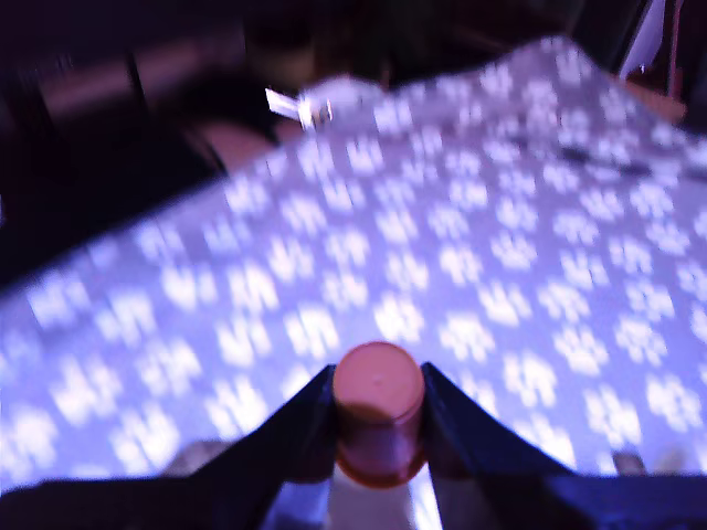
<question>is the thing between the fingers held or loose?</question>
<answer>held by the gripper</answer>
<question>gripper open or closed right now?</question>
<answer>It's closed around a small reddish object.</answer>
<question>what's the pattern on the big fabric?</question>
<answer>It has pale paw prints scattered all over it.</answer>
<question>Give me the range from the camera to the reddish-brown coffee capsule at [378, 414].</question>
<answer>~4.0 inches</answer>
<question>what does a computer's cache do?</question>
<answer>It keeps frequently used data close at hand so it can be accessed faster.</answer>
